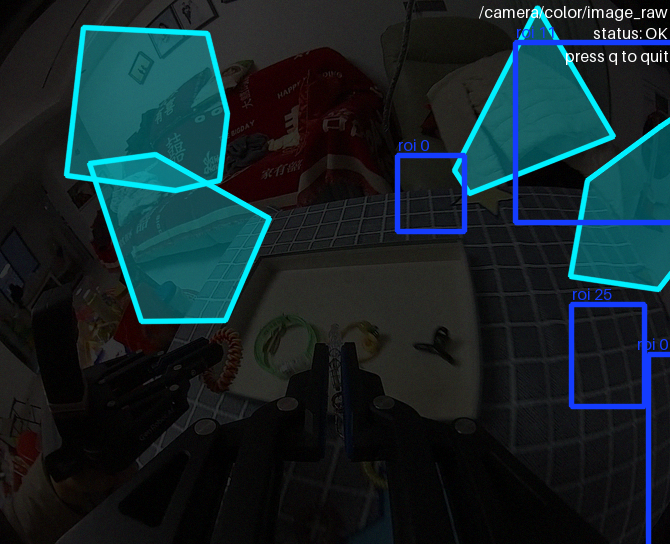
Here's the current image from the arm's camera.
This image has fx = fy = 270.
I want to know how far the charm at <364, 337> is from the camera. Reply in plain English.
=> Around 10.8 in.
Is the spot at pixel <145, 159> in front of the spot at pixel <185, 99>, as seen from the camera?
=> No.
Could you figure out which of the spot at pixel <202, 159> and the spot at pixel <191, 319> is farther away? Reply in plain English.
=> I think the spot at pixel <202, 159>.
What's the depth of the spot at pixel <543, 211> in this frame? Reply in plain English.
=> 12.9 in.
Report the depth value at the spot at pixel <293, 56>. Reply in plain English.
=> It's roughly 48.0 in from the lens.
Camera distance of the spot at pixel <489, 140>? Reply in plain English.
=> That's 20.4 in.
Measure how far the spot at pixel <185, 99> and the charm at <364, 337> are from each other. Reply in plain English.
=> Roughly 81.0 in.
